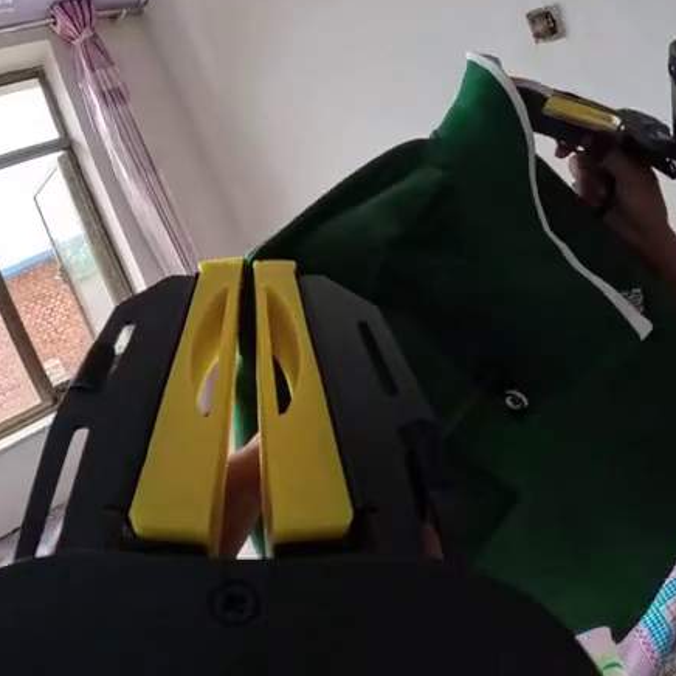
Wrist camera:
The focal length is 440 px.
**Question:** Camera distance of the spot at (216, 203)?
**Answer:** Roughly 3.091 m.

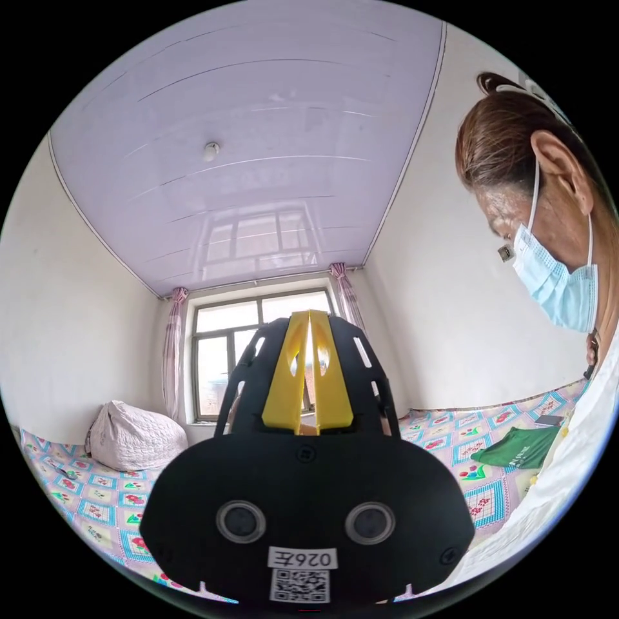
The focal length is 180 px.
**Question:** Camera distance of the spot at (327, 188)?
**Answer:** Roughly 1.904 m.

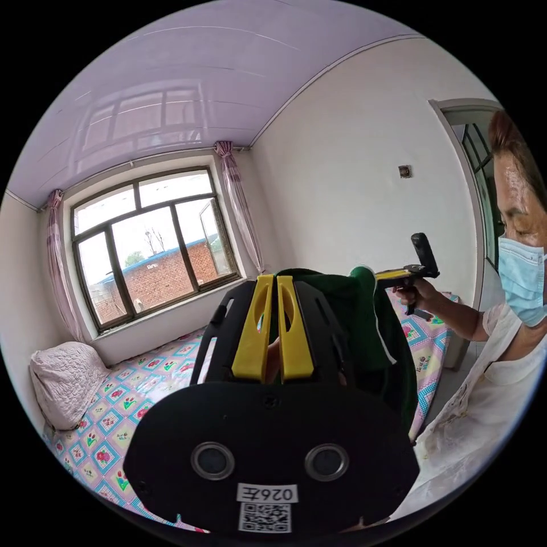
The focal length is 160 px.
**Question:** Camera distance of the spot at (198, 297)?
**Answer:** Roughly 2.517 m.

